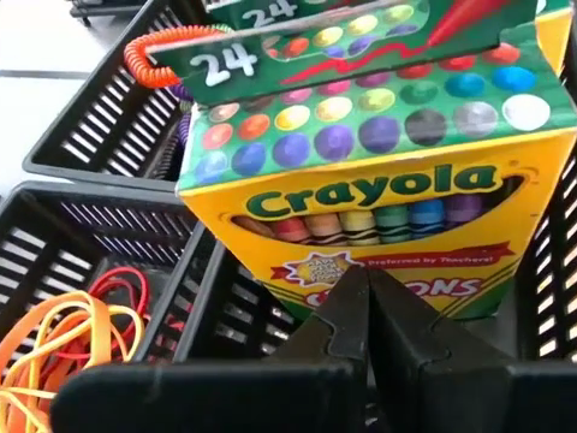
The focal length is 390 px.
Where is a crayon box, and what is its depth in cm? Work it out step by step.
Location: (382, 168)
Edge pixels: (209, 228), (568, 155)
Span in the image = sqrt((568 - 209)**2 + (228 - 155)**2) = 366 px
Physical span ~ 7.5 cm
Distance = focal length * physical span / span in the image = 390 * 7.5 / 366 = 8.0 cm
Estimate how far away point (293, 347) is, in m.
0.06
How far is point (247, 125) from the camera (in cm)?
8.2
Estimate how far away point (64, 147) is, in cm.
19.7
